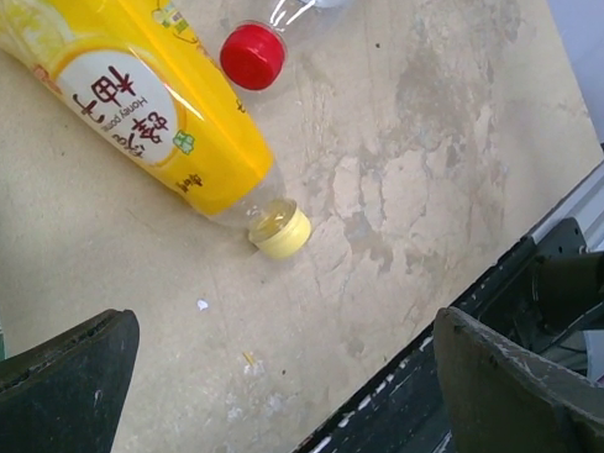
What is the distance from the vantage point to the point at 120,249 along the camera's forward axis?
0.256m

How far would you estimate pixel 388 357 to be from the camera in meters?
0.349

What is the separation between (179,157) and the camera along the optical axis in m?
0.234

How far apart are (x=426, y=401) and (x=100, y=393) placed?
0.281 m

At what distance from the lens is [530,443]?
0.085 metres

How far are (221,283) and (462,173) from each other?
0.240 meters

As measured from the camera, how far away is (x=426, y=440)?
1.145 feet

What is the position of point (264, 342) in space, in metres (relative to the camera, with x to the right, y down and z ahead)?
(-0.020, 0.064, 0.295)

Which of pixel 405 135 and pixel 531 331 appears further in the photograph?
pixel 531 331

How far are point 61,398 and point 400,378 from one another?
0.278 metres

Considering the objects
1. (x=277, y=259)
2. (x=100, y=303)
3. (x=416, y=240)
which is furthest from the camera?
(x=416, y=240)

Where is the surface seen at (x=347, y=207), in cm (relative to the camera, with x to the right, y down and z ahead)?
(3.0, -1.2, 34.9)

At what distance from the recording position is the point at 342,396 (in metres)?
0.321

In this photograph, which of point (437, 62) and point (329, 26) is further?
point (437, 62)

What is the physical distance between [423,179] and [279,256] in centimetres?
16.6

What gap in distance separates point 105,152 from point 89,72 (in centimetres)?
5.7

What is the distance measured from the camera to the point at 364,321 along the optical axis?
0.341 metres

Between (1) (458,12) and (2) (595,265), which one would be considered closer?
(2) (595,265)

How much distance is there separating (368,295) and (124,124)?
0.192 metres

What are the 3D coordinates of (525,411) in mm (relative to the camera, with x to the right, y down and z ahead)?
(37, 31, 87)

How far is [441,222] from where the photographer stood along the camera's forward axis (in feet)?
1.330

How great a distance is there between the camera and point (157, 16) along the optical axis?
218 millimetres

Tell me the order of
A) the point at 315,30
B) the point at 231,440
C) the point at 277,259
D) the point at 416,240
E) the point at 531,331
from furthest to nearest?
the point at 531,331 → the point at 416,240 → the point at 315,30 → the point at 277,259 → the point at 231,440
